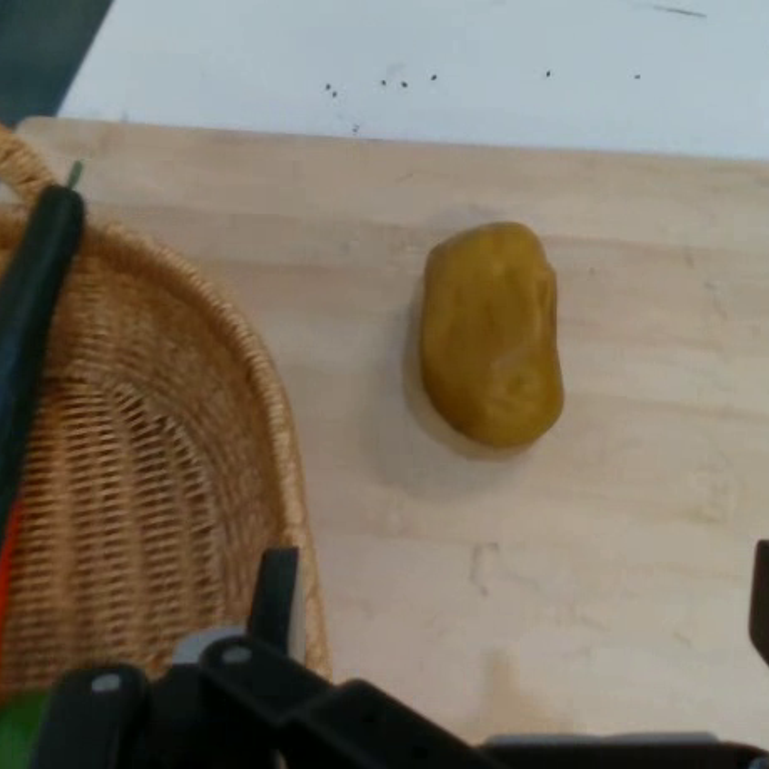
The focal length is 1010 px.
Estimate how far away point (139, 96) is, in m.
0.537
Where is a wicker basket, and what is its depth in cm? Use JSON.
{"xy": [162, 477], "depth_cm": 43.3}
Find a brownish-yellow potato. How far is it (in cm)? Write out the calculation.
Location: (490, 358)
Edge pixels: (482, 227), (496, 446)
Apparent size = √((496 − 482)² + (446 − 227)²) = 219 px
Physical size ≈ 9.0 cm
Distance = focal length × physical size / apparent size = 1010 × 9.0 / 219 = 41.5 cm
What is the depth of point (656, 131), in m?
0.486
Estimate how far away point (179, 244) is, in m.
0.482
